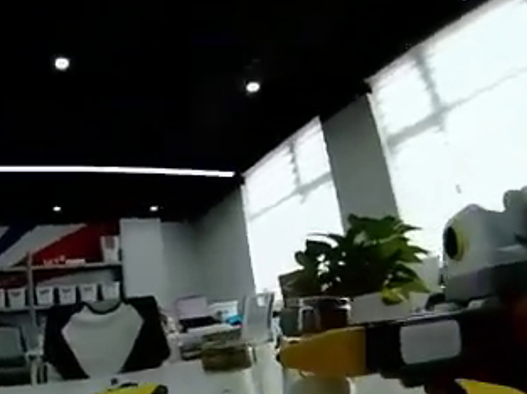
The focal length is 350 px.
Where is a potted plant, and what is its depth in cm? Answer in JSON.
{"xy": [364, 263], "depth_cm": 98.9}
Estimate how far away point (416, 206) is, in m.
2.716
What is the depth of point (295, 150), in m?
3.916
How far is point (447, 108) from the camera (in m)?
2.474
